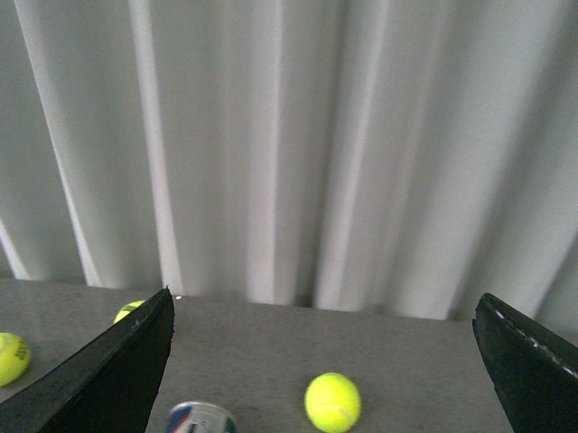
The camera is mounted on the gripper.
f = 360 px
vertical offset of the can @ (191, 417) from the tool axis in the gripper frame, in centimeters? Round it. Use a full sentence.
In the gripper's own frame, the vertical correction needed to align with the can @ (191, 417) is 30 centimeters down.
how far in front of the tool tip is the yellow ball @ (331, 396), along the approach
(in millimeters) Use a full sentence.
In the gripper's forward direction, the gap from the tips to the yellow ball @ (331, 396) measures 183 millimeters.
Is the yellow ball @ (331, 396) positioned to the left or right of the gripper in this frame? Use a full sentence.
Aligning the TCP with the yellow ball @ (331, 396) requires a shift to the right.
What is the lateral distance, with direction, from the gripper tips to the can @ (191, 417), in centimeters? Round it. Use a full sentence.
Measured left/right from the fingertips, the can @ (191, 417) sits 11 centimeters left.
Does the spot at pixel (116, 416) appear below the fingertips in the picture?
Yes.
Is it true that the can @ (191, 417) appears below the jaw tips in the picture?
Yes.
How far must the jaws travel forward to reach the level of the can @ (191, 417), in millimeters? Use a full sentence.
The approach depth from the fingertips to the can @ (191, 417) is about 146 millimeters.
